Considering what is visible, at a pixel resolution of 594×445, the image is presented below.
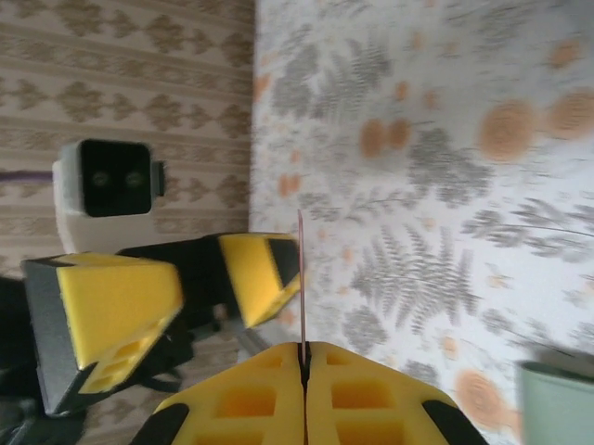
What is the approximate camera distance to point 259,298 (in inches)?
7.81

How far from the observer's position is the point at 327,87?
452mm

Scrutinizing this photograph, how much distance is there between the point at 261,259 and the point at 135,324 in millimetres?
83

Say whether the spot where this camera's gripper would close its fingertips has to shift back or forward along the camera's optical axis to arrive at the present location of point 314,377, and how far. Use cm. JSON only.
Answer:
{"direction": "back", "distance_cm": 2.2}

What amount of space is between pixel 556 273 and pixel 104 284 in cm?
24.3

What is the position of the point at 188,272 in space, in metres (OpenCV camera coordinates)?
(-0.066, 0.030, 0.217)

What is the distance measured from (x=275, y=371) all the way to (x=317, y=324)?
41.5cm

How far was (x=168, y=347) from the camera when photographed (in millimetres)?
190

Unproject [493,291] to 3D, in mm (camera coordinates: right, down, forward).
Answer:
(137, 49, 255)

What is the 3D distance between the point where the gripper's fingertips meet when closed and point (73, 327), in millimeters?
79

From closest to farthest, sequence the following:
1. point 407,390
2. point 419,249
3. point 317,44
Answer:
point 407,390
point 419,249
point 317,44

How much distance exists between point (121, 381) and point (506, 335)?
237mm

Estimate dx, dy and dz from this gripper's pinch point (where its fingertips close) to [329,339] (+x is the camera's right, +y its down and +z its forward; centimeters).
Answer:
(3.5, 11.0, 35.6)

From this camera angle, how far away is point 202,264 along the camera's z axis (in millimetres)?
225

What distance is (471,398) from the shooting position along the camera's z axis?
270 millimetres

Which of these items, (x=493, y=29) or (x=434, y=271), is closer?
(x=493, y=29)

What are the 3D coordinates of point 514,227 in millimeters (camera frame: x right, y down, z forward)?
(144, 4, 241)

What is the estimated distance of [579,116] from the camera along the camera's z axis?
20.7 centimetres

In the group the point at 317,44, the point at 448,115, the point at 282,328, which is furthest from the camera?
the point at 282,328

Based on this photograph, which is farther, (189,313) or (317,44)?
(317,44)

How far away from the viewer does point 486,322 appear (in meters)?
0.259

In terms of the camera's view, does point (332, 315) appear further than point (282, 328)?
No

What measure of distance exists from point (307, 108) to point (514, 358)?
0.380m

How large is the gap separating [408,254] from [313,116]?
0.802 ft

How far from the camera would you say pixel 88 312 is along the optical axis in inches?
4.67

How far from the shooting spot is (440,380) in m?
0.296

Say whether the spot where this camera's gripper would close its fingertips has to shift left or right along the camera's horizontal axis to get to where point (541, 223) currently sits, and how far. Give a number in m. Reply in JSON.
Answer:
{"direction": "right", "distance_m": 0.151}
